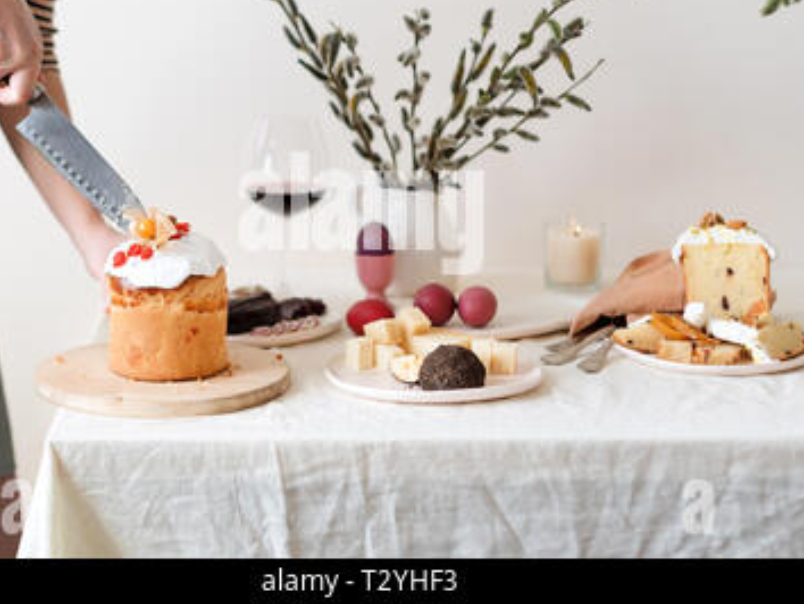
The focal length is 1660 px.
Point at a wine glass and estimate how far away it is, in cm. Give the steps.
Position in the image: (285, 173)
Edges: (280, 294), (289, 116)
Size in the image = √((289 − 280)² + (294 − 116)²) = 178 px
Physical size ≈ 20.3 cm
Depth = focal length × physical size ÷ size in the image = 1660 × 20.3 ÷ 178 = 189.3 cm
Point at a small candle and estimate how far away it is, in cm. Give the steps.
Position in the image: (571, 255)
Edges: (571, 284), (573, 219)
Size in the image = √((573 − 571)² + (284 − 219)²) = 65 px
Physical size ≈ 8.4 cm
Depth = focal length × physical size ÷ size in the image = 1660 × 8.4 ÷ 65 = 214.5 cm
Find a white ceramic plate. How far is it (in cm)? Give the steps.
Position in the image: (419, 396)
Edges: (325, 375), (534, 387)
Size in the image = √((534 − 325)² + (387 − 375)²) = 209 px
Physical size ≈ 20.7 cm
Depth = focal length × physical size ÷ size in the image = 1660 × 20.7 ÷ 209 = 164.4 cm
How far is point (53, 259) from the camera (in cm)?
241.7
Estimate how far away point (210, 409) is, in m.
1.571
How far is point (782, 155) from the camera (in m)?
2.331
